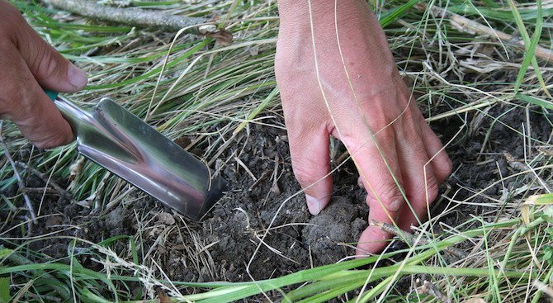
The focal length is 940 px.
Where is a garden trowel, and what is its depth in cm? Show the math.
Pixel: (142, 157)
Edge pixels: (46, 92), (215, 201)
Span in pixels = √((215 − 46)² + (201 − 92)²) = 201 px
Actual span ≈ 14.0 cm
Depth = focal length × actual span ÷ span in pixels = 940 × 14.0 ÷ 201 = 65.5 cm
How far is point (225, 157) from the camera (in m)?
0.698
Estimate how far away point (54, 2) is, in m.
0.855
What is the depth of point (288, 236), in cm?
63.5
